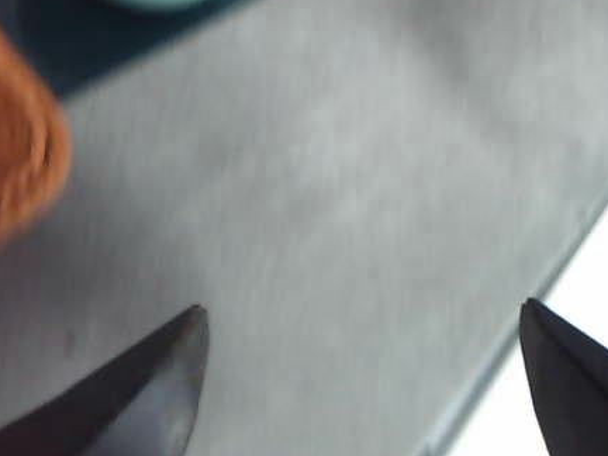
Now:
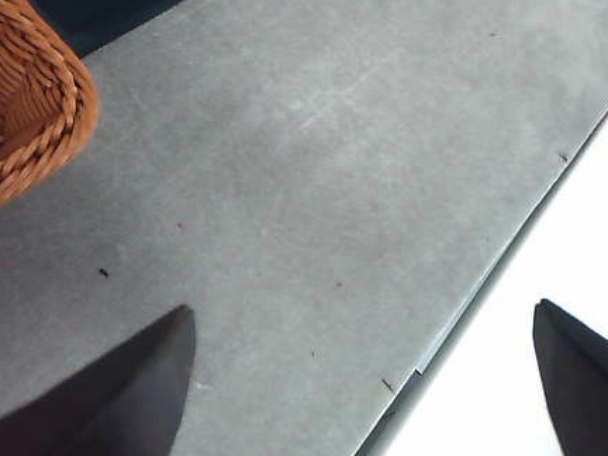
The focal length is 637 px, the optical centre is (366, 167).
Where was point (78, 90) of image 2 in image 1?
[48, 134]
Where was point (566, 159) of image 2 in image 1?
[584, 218]
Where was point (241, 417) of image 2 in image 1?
out of view
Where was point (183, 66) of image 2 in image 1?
[174, 112]
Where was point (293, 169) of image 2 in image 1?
[288, 224]
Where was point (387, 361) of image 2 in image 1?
[387, 443]
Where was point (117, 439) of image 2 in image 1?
on the gripper
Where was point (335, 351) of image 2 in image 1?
[328, 431]
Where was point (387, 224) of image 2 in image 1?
[390, 286]
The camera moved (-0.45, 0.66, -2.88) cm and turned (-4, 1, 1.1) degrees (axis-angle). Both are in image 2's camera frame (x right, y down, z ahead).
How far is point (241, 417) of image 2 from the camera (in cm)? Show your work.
Same point in image 1: out of view, so can't triangulate
Depth ≈ 31.4 cm
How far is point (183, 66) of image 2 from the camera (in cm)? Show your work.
Same point in image 1: (174, 112)
Lens distortion: small
Without the rotation = (174, 112) rotated by (4, -1, -1.1) degrees = (159, 70)
Disparity in x = 159 − 183 = -24 px
Pixels from centre = 159 − 366 = -207 px
Depth = (focal length × move right − pixels from centre × move ahead) ÷ disparity = (637 × (-0.45) − (-207) × (-2.88)) ÷ (-24) = (-286.65 − 596.16) ÷ (-24) = -882.81 ÷ (-24) = 36.8 cm
